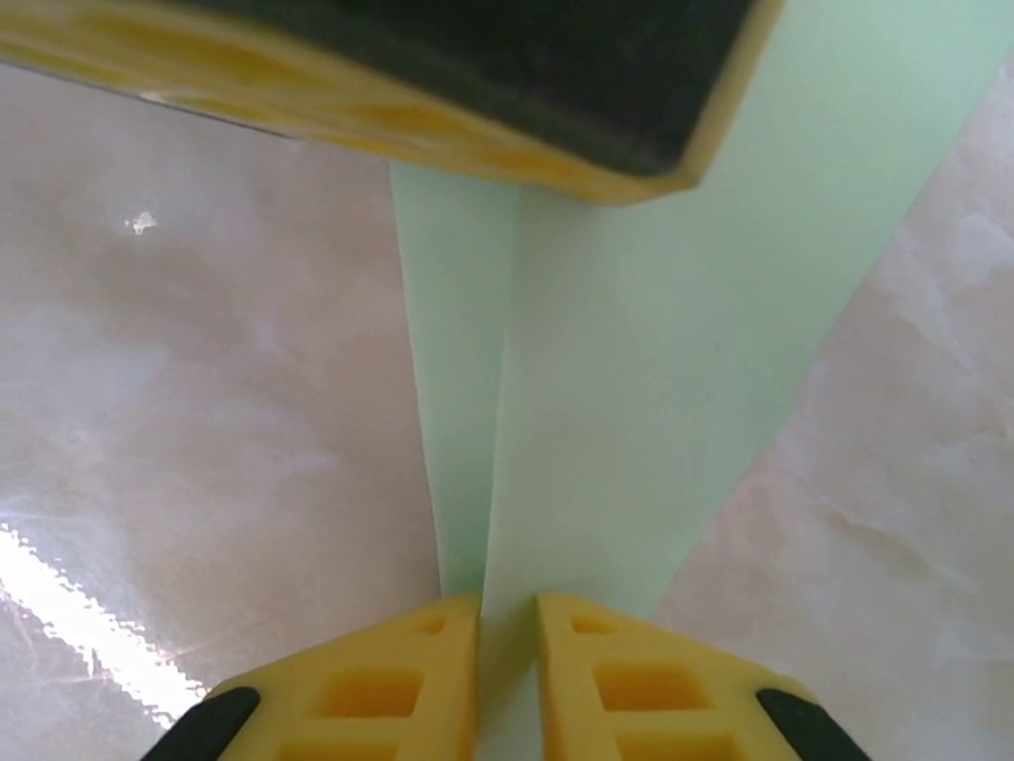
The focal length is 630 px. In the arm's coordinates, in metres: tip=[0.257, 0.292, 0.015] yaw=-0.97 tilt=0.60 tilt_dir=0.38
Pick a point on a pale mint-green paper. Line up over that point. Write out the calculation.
Pale mint-green paper: at (670, 321)
Spot straight below the gripper: (503, 610)
Error right in the picture ~ 0.030 m
Error up in the picture ~ 0.049 m
Picture right, in the arm's axes = (cos(yaw), sin(yaw)) = (cos(-0.97), sin(-0.97)) = (0.565, -0.825)
Picture up, in the arm's axes = (-sin(yaw), cos(yaw)) = (0.825, 0.565)
Move = error right * picture right + error up * picture up = 0.030 * (0.565, -0.825) + 0.049 * (0.825, 0.565) = (0.057, 0.003) m
Goal = tip + move = (0.257, 0.292) + (0.057, 0.003) = (0.314, 0.295) m
Length of the move = sqrt(0.057**2 + 0.003**2) = 0.057 m
Lined up to begin with (within 0.02 m)? 0.057 >= 0.02, so no
